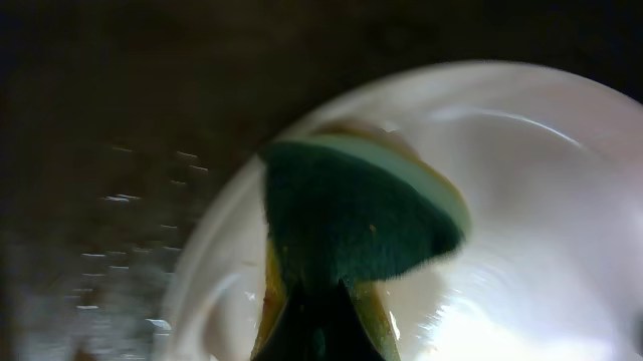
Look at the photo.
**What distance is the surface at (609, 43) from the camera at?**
Its depth is about 0.115 m.

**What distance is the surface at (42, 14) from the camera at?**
Its depth is about 0.092 m.

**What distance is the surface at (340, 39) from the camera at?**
Its depth is about 0.103 m.

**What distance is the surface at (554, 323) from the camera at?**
Its depth is about 0.124 m.

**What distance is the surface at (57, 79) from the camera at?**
Its depth is about 0.095 m.

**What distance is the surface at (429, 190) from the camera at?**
Its depth is about 0.108 m.

